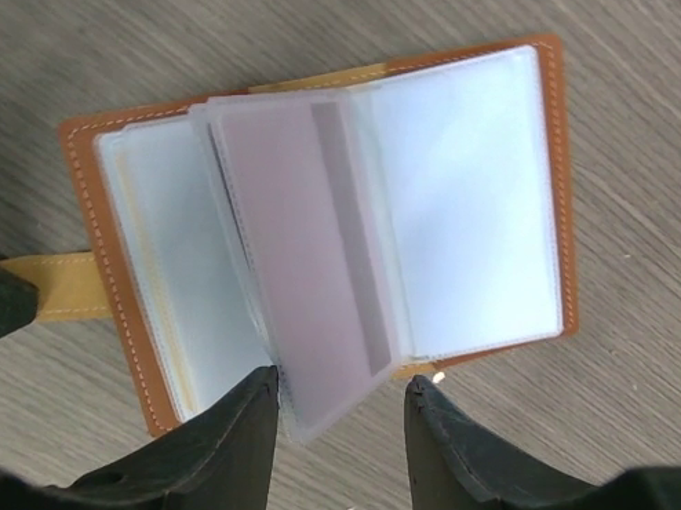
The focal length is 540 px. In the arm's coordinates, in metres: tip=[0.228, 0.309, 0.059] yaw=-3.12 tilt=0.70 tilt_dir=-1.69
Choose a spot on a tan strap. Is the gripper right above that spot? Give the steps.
Tan strap: at (66, 280)
Spot straight below the gripper: (334, 371)
Offset right in the image ≈ -0.084 m
Offset up in the image ≈ 0.026 m
Image right, in the arm's axes = (cos(yaw), sin(yaw)) = (cos(-3.12), sin(-3.12)) = (-1.000, -0.022)
Image up, in the arm's axes = (-sin(yaw), cos(yaw)) = (0.022, -1.000)
Move = offset right × image right + offset up × image up = -0.084 × (-1.000, -0.022) + 0.026 × (0.022, -1.000) = (0.085, -0.024) m
Goal = tip + move = (0.228, 0.309) + (0.085, -0.024) = (0.313, 0.285) m
Distance to move = √(0.085² + (-0.024)²) = 0.088 m
Lined up (within 0.02 m)? 0.088 ≥ 0.02, so no
